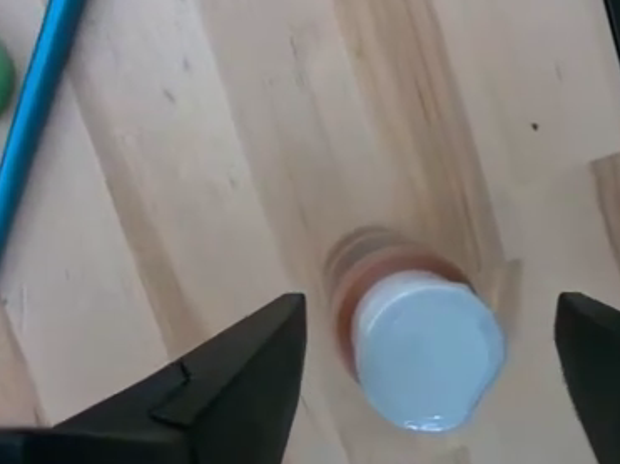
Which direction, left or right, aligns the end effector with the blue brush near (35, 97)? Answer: Left.
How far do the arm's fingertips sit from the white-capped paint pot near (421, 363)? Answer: 0.016 metres.
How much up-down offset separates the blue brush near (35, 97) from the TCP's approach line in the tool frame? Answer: 0.034 metres up.
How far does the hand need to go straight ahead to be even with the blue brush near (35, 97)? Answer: 0.075 metres.
